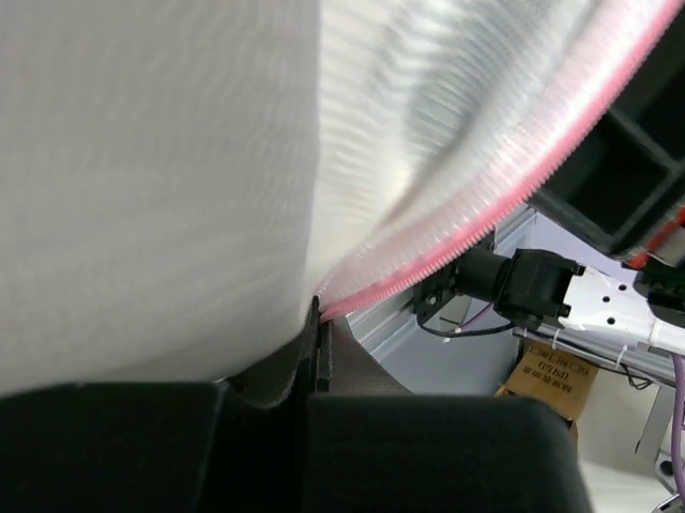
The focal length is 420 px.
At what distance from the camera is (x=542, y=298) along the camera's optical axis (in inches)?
17.93

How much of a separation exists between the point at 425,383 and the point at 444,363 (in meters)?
0.051

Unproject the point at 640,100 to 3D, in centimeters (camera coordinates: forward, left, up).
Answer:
(10.1, -7.3, 3.9)

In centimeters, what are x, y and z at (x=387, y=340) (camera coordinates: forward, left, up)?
(48.4, -5.4, -9.4)

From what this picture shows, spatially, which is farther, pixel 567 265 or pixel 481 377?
pixel 481 377

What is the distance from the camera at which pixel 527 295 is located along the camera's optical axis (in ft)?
1.524

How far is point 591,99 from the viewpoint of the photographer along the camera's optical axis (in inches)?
3.65

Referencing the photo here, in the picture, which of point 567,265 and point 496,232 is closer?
point 567,265

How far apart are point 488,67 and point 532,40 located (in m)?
0.010

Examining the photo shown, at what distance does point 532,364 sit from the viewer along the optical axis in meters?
0.863

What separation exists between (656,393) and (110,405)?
955mm

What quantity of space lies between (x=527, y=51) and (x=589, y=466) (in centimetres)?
89.9

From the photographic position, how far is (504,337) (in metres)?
0.806

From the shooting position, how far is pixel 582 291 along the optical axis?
43.7cm

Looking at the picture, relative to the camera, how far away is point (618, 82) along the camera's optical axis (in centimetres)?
9.2

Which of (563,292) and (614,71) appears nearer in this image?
(614,71)

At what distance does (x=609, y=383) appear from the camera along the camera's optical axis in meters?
0.809

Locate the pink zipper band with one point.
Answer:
(491, 219)
